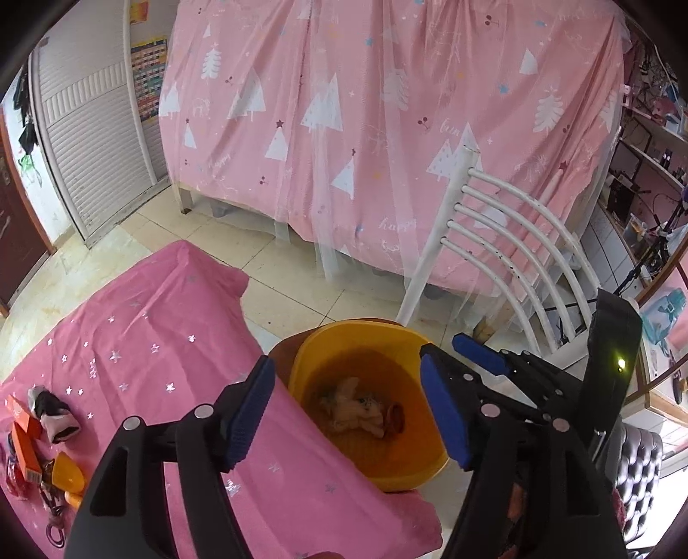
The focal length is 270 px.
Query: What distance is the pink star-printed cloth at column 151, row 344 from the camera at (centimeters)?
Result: About 20.0 centimeters.
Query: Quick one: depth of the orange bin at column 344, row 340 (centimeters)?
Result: About 38.9 centimeters.
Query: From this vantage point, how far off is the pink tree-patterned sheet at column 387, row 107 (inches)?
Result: About 27.8 inches.
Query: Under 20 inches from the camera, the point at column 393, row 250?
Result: No.
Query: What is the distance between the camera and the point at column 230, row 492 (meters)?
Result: About 0.137 meters.
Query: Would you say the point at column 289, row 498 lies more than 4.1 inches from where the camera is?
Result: Yes.
